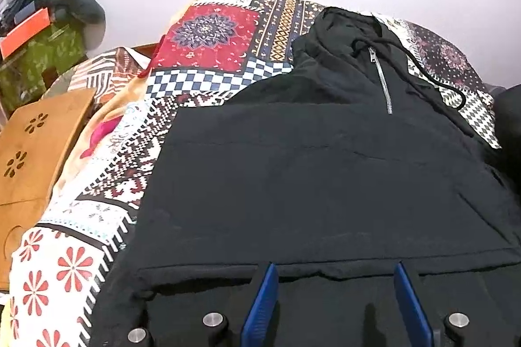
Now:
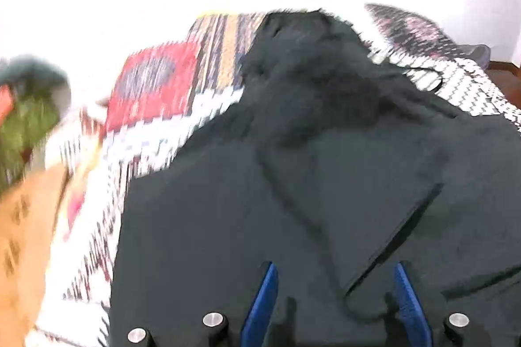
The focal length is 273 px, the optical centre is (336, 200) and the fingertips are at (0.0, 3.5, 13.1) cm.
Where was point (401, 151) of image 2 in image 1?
[424, 147]
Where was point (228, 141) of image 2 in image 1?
[280, 101]
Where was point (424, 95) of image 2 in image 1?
[449, 109]
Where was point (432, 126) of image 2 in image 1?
[451, 136]
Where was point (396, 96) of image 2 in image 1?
[426, 104]
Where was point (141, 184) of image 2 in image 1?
[189, 115]
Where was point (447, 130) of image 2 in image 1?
[462, 142]
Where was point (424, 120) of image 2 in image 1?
[445, 129]
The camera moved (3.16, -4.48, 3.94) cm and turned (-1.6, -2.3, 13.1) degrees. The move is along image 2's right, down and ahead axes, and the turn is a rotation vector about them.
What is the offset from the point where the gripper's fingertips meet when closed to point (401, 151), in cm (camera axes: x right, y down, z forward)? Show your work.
Same point in image 1: (424, 147)
Lens distortion: too large to triangulate
Depth by eye ≈ 17.7 cm
Right of the camera = (x − centre x) × depth ÷ focal length = (401 − 336) × 17.7 ÷ 273 = 4.2 cm
Down from the camera = (y − centre y) × depth ÷ focal length = (151 − 200) × 17.7 ÷ 273 = -3.2 cm
From the fingertips = (right, down, depth) − fingertips = (4.2, -3.2, 17.7) − (0.0, 3.5, 13.1) = (4.2, -6.7, 4.6) cm
Between the fingers? no
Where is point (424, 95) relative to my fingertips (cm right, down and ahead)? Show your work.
Same point in image 1: (449, 109)
Lens distortion: too large to triangulate
Depth by eye ≈ 31.1 cm
Right of the camera ≈ 11.0 cm
Down from the camera ≈ -13.3 cm
From the fingertips = (right, down, depth) − fingertips = (11.0, -13.3, 31.1) − (0.0, 3.5, 13.1) = (11.0, -16.8, 18.0) cm
Between the fingers? no
